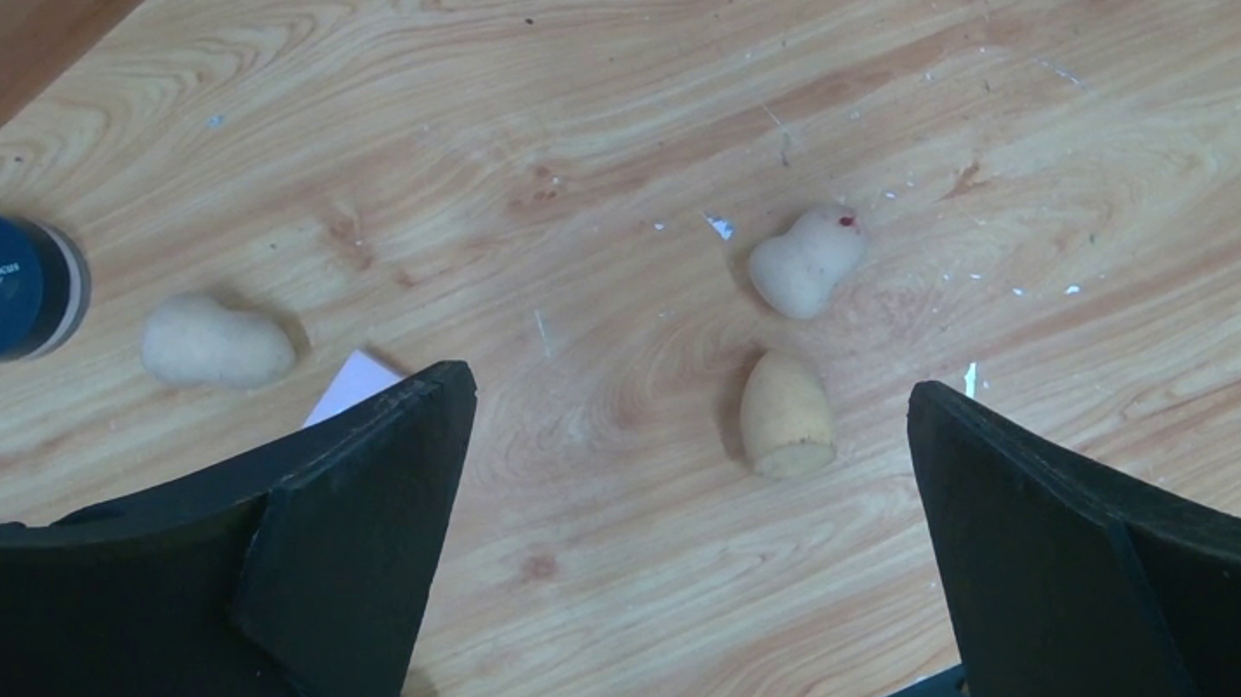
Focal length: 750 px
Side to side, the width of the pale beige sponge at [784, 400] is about 3.6 centimetres.
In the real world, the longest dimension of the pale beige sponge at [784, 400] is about 5.1 centimetres.
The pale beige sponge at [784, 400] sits 30.6 centimetres from the camera.
